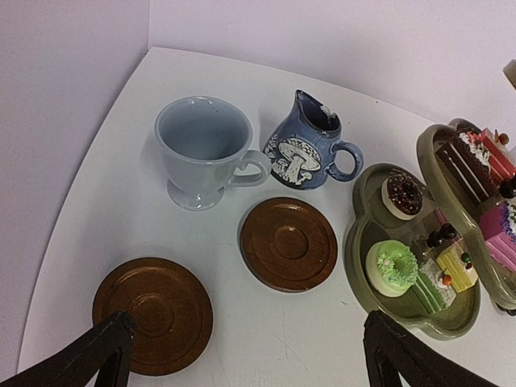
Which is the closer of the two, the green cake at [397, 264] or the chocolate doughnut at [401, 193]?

green cake

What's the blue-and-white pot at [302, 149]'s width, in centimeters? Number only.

11.2

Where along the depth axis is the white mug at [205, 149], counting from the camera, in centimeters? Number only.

28.7

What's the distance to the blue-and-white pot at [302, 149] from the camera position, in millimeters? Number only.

304

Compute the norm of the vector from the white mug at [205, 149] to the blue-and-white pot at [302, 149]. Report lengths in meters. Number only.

0.108

